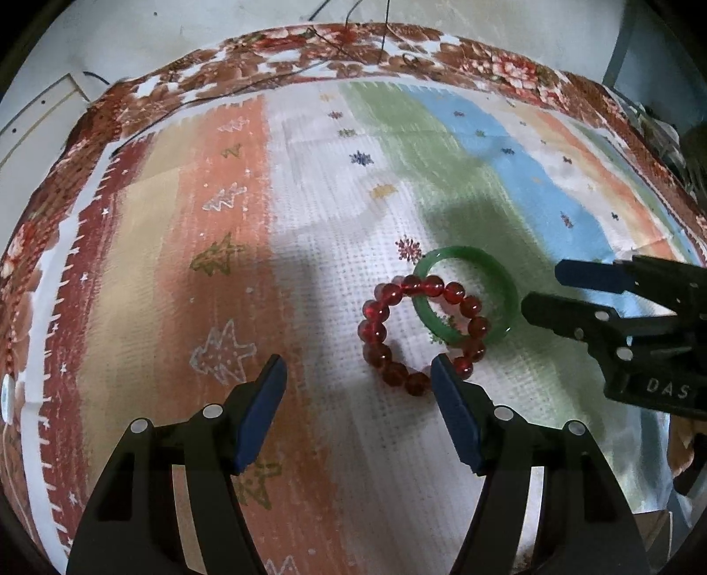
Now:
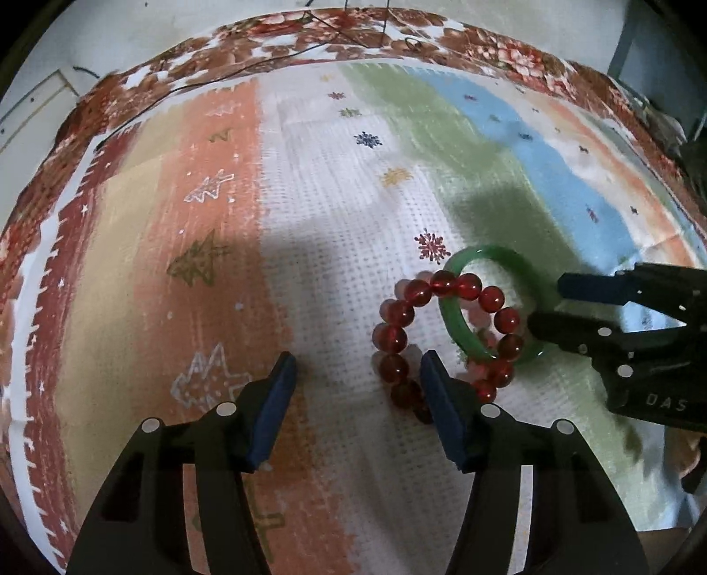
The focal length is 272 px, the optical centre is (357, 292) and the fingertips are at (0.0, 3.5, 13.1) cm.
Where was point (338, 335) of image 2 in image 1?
[331, 315]
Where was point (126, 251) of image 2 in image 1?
[151, 250]
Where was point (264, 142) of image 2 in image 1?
[271, 159]
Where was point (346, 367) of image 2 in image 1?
[337, 342]
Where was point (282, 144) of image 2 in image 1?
[287, 161]
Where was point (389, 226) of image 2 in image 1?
[375, 232]
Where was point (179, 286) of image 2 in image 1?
[200, 277]
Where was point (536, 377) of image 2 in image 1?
[503, 357]
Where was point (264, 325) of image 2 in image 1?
[269, 304]
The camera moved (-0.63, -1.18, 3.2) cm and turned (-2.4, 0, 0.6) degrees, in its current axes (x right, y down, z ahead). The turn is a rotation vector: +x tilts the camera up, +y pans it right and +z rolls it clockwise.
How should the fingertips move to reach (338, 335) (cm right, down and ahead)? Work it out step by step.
In image 1: (331, 315)
Lens distortion: small
Without the rotation = (331, 315) rotated by (2.4, 0, -0.6) degrees = (331, 304)
Parallax in y = 304 - 335 = -31 px
Pixels from centre = 304 - 292 = 12 px
Depth = (focal length * move down - pixels from centre * move ahead) / parallax = (272 * (-1.18) - 12 * 3.2) / (-31) = (-320.96 - 38.4) / (-31) = -359.36 / (-31) = 11.6 cm
Right of the camera = (x - centre x) * depth / focal length = (338 - 357) * 11.6 / 272 = -0.8 cm
Down from the camera = (y - centre y) * depth / focal length = (335 - 292) * 11.6 / 272 = 1.8 cm
Offset = (right, down, depth) - fingertips = (-0.8, 1.8, 11.6) - (0.0, 3.5, 13.1) = (-0.8, -1.7, -1.5) cm
Between the fingers? no
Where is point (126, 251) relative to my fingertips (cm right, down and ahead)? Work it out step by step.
In image 1: (151, 250)
Lens distortion: too large to triangulate
Estimated depth ≈ 13.8 cm
Right of the camera ≈ -16.3 cm
Down from the camera ≈ -2.8 cm
Offset = (right, down, depth) - fingertips = (-16.3, -2.8, 13.8) - (0.0, 3.5, 13.1) = (-16.3, -6.3, 0.7) cm
Between the fingers? no
